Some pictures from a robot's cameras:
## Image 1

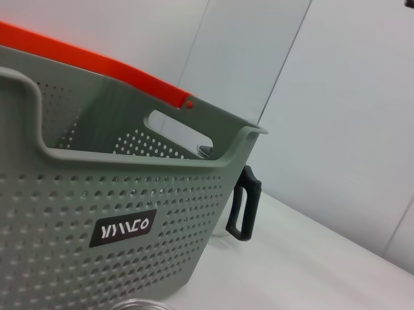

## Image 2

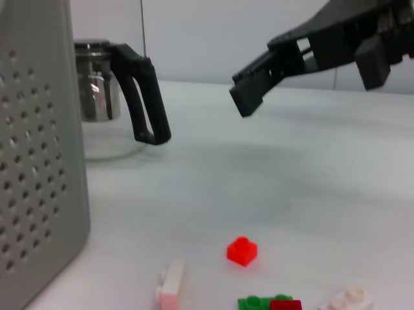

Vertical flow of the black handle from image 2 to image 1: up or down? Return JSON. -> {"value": "down"}
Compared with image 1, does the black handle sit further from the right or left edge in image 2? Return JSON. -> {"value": "right"}
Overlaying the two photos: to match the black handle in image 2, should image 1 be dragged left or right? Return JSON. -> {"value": "left"}
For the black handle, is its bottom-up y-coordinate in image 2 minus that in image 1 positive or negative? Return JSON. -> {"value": "positive"}
